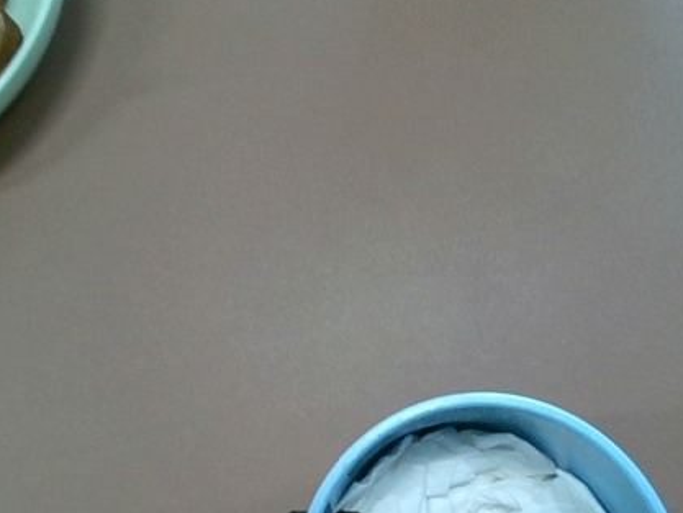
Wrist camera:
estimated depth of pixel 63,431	9.5 inches
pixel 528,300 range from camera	9.2 inches
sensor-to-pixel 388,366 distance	9.2 inches
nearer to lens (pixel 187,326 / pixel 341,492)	Pixel 341,492
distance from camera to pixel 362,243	9.7 inches
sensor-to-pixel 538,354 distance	8.9 inches
